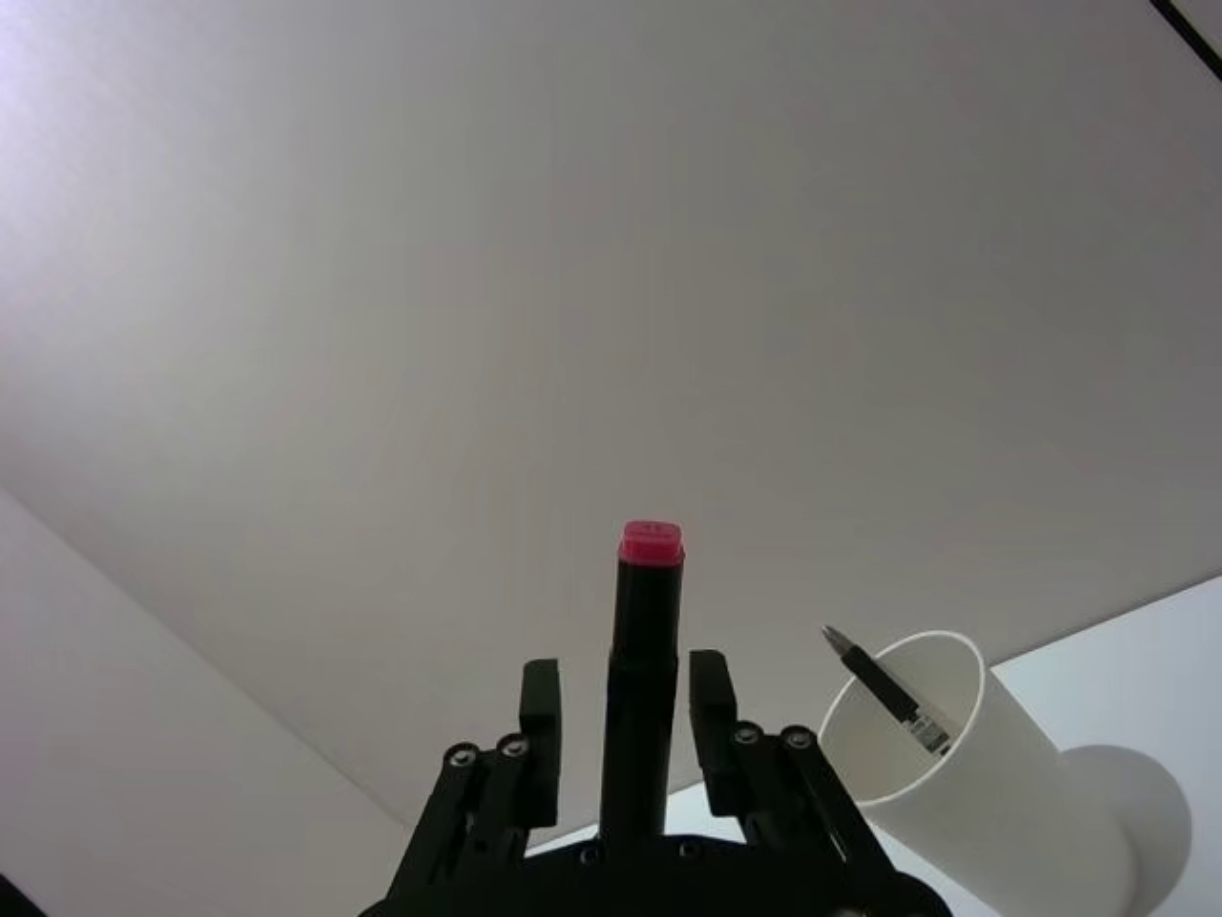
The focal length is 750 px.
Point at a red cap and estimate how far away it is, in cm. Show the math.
Position in the image: (652, 543)
Endpoints: (622, 541), (682, 546)
Apparent span = √((682 - 622)² + (546 - 541)²) = 60 px
Real span ≈ 1.3 cm
Distance = focal length × real span / apparent span = 750 × 1.3 / 60 = 16.2 cm
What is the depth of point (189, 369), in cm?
59.5
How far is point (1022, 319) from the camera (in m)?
0.362
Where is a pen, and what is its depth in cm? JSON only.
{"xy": [902, 705], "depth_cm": 34.6}
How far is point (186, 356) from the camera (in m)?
0.588
